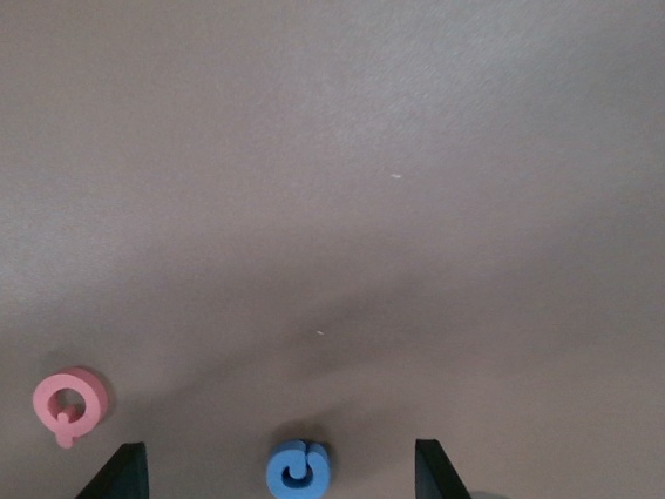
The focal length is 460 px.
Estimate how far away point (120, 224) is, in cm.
20.4
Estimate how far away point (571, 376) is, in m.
0.214
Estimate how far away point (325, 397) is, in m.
0.219
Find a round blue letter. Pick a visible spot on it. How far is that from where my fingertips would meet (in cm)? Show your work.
Where the fingertips would meet: pixel (281, 449), depth ≈ 16.4 cm
Round blue letter: pixel (298, 470), depth ≈ 21.8 cm
Ahead = object depth - fingertip depth = 21.8 - 16.4 = 5.4 cm
Right of the fingertips ≈ 0.5 cm
Down from the fingertips ≈ 3.0 cm
Total distance = √(ahead² + right² + down²) = √(5.4² + 0.5² + 3.0²) = 6.2 cm
